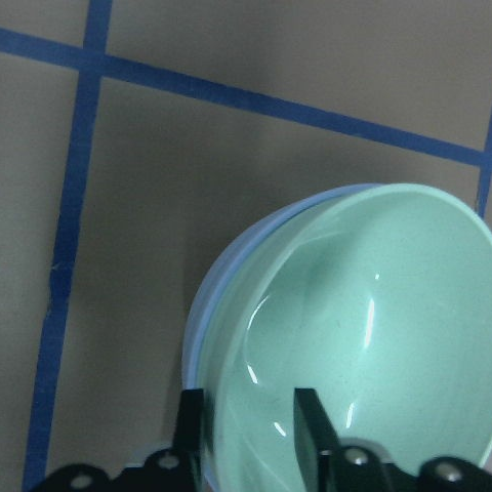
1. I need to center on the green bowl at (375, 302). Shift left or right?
right
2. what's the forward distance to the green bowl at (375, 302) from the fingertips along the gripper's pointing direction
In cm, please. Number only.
9.1
